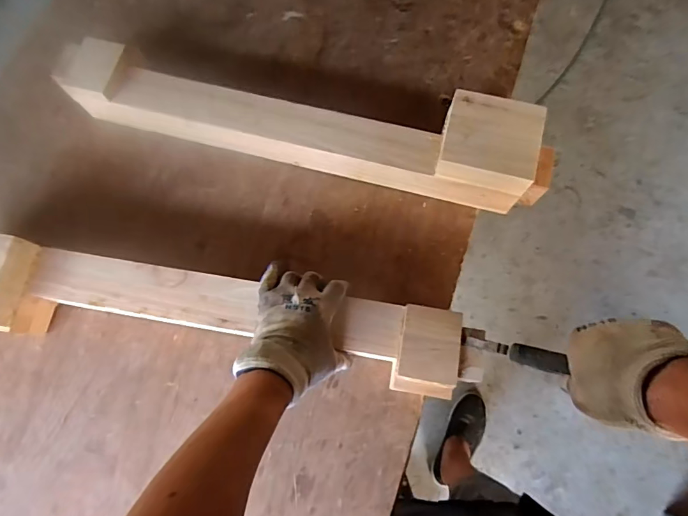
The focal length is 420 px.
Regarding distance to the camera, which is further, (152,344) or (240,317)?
(152,344)

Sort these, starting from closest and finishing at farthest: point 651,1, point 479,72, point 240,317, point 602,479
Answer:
point 240,317, point 479,72, point 602,479, point 651,1

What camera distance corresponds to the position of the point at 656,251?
1.321 meters

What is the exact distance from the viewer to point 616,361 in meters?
0.343

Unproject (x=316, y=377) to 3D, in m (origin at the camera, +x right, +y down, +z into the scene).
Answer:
(-0.031, 0.133, 0.471)

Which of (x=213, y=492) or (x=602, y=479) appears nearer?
(x=213, y=492)

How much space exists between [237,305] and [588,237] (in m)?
1.242

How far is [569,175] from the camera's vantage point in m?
1.417

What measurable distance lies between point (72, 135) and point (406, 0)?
0.592m

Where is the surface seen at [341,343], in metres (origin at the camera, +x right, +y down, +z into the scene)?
(-0.003, 0.103, 0.513)

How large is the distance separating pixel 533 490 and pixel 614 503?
21.1cm

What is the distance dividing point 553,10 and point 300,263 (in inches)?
63.05

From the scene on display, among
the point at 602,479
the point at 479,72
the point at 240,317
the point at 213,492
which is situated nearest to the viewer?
the point at 213,492

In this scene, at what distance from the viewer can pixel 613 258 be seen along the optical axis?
134.1 cm

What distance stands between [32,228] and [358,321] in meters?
0.467

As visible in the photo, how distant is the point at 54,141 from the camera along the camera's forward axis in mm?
648

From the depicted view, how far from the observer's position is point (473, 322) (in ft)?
4.286

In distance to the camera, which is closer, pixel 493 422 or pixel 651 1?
pixel 493 422

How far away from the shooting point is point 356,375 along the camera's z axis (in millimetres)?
561

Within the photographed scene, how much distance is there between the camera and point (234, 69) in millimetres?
679

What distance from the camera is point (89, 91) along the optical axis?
0.608 meters

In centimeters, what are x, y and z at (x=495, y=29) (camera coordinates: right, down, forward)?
(25.3, -38.2, 70.8)

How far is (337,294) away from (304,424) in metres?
0.182
